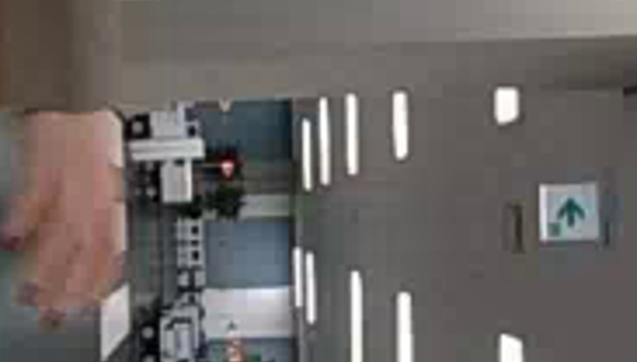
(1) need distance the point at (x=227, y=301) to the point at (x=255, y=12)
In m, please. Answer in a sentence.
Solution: It comes to 8.90 m.
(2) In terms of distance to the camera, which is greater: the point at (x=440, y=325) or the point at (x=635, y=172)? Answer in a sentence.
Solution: It's the point at (x=440, y=325).
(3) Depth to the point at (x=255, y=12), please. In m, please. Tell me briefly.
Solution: 2.16 m.
